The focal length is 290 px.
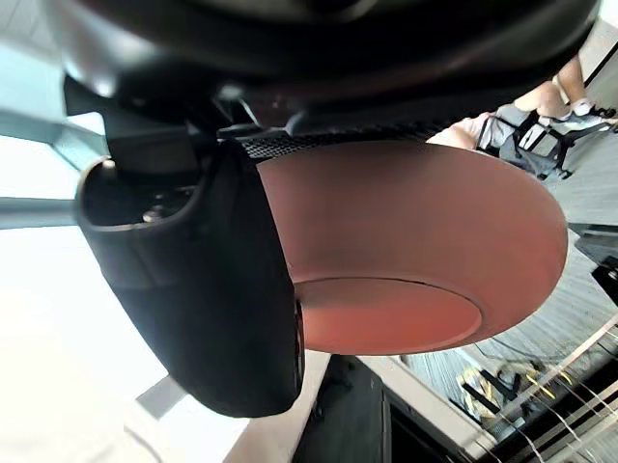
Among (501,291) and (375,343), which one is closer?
(501,291)

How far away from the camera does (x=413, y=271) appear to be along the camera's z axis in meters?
0.088

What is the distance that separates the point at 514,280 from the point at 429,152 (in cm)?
5.6

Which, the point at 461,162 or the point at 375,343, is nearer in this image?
the point at 461,162

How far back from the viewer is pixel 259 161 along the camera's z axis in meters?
0.094

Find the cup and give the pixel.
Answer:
[416,240]

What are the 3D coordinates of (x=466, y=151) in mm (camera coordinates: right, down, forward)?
(46, -26, 89)

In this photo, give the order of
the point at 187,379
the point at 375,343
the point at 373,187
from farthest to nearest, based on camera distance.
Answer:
1. the point at 375,343
2. the point at 373,187
3. the point at 187,379

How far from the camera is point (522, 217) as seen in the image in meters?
0.097

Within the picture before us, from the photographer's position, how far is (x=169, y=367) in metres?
0.059

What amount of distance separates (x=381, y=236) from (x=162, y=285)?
60 millimetres

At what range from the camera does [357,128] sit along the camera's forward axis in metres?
0.060

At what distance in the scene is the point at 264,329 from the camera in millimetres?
63

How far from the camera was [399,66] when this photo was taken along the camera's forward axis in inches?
1.76

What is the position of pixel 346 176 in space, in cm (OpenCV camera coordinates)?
(0.9, -1.8, 8.7)

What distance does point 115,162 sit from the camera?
0.049m

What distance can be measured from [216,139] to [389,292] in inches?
4.19
